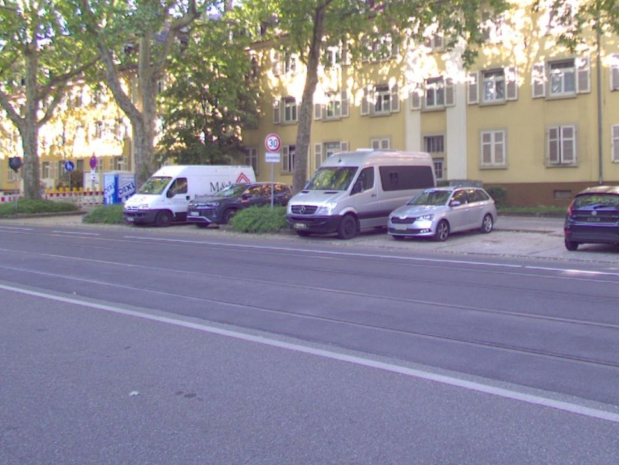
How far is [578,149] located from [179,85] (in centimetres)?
2424

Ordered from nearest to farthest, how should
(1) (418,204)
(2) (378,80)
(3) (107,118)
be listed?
(1) (418,204) < (2) (378,80) < (3) (107,118)

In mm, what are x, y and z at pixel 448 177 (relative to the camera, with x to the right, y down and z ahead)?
(6917, -2618, 30971)

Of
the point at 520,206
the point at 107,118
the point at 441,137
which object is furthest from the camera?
the point at 107,118

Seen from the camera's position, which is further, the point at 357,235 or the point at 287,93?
the point at 287,93

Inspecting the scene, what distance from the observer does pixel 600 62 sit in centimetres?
2557

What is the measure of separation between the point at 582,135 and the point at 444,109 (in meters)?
7.06

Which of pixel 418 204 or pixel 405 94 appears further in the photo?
pixel 405 94

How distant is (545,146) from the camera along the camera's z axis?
27.6m

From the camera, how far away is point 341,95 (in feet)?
117

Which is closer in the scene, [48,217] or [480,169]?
[480,169]

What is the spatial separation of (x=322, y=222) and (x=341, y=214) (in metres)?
0.64

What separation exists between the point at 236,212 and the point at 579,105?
50.7ft

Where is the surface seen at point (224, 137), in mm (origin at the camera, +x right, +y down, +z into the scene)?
(-5583, -6165, 42604)

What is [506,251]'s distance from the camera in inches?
600

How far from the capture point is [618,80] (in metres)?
25.1

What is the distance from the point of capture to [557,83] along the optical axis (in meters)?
27.3

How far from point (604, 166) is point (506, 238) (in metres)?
10.6

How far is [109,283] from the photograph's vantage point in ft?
32.9

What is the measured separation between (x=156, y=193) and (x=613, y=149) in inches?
733

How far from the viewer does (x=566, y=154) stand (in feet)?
87.9

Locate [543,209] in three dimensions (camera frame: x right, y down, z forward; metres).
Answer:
(9.43, -0.87, 24.99)

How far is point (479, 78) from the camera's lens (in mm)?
29606
